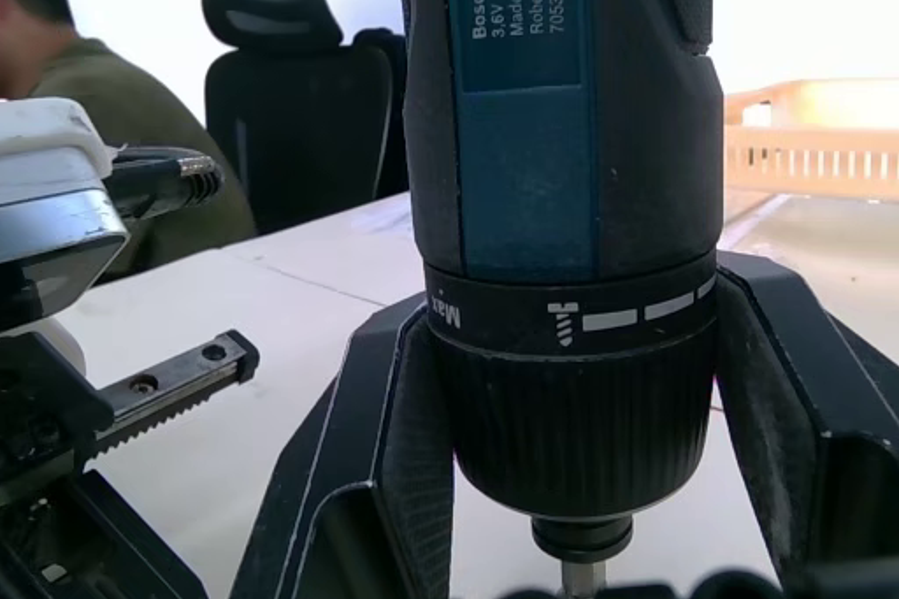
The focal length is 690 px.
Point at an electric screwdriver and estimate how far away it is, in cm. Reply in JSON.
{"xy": [566, 101], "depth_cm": 6.8}
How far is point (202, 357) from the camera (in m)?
0.144
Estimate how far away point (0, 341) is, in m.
0.108
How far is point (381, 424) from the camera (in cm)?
6.7
